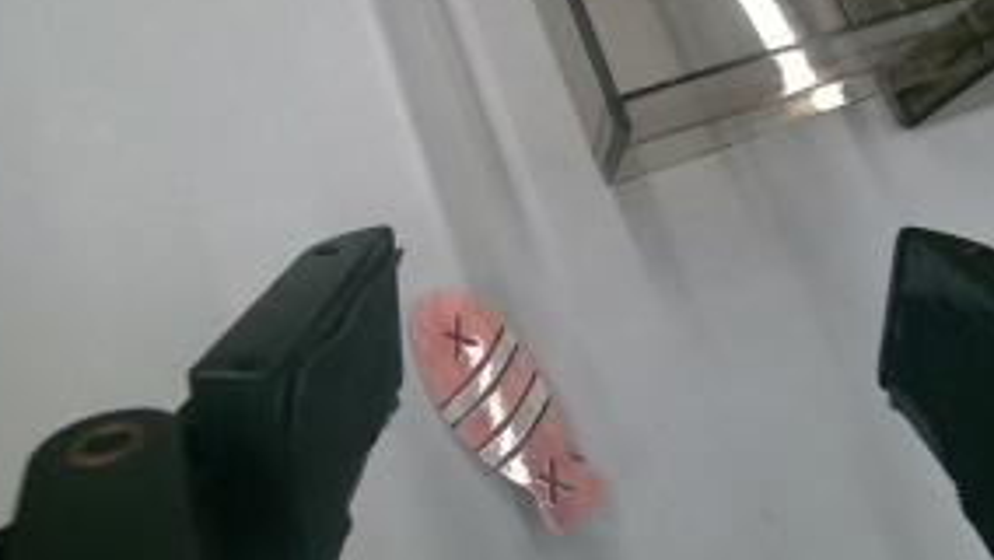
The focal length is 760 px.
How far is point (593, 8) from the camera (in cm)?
20.0
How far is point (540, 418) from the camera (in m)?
0.159
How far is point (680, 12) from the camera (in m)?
0.204
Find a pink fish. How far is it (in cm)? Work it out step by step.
Position in the image: (477, 365)
Edge pixels: (432, 295), (571, 526)
Span in pixels = sqrt((571 - 432)^2 + (526 - 295)^2) = 270 px
Physical span: about 5.6 cm
Depth = focal length * physical span / span in pixels = 760 * 5.6 / 270 = 15.8 cm
